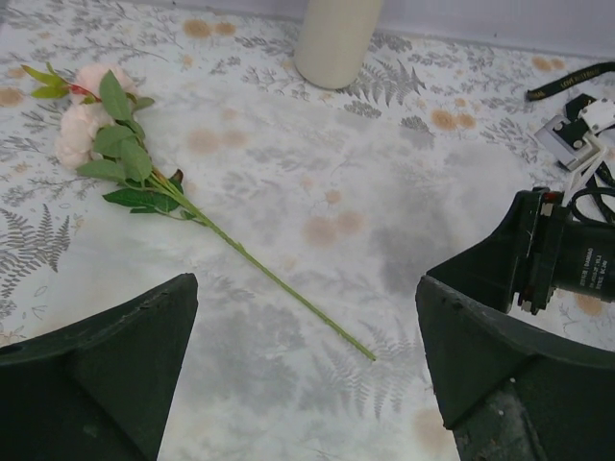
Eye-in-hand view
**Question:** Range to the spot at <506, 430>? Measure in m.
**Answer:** 0.080

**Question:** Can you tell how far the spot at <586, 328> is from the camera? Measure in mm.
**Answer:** 465

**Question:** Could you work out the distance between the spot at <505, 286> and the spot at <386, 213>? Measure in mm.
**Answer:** 193

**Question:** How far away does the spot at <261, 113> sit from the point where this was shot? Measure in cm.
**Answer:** 49.7

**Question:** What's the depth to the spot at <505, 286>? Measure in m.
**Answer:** 0.303

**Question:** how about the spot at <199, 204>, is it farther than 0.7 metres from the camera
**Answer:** no

